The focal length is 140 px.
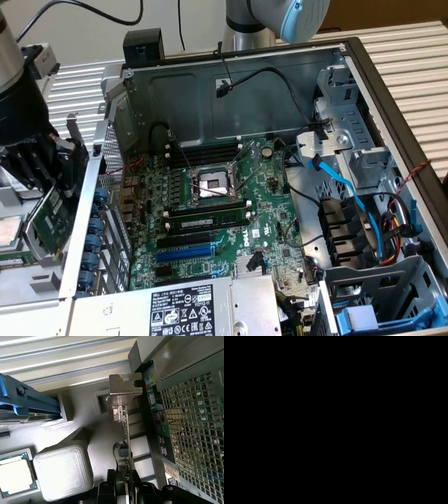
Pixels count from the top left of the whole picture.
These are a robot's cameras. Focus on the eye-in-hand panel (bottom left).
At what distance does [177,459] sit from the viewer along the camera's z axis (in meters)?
0.170

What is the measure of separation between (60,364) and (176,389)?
0.564 ft

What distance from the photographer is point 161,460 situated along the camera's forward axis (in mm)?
215

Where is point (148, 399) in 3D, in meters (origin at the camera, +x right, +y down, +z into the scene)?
(0.055, -0.033, 0.204)

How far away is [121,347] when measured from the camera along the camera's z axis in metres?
0.220

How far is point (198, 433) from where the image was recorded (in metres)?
0.123

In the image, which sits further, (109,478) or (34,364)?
(34,364)

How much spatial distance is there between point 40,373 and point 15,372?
0.036 meters

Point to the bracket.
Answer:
(124, 385)

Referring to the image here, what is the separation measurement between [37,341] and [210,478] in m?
0.279

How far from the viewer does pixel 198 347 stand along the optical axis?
0.109 metres

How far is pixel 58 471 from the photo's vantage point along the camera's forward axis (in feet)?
0.261

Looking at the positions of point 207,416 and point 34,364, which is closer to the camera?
point 207,416

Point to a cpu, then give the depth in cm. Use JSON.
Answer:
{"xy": [14, 476], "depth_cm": 19.3}

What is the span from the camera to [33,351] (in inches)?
8.17

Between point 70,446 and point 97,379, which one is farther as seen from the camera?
point 97,379

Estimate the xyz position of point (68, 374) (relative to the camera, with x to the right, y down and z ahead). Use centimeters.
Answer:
(-6.7, -7.4, 21.4)

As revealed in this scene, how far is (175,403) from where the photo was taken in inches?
5.73

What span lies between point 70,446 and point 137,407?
0.530ft
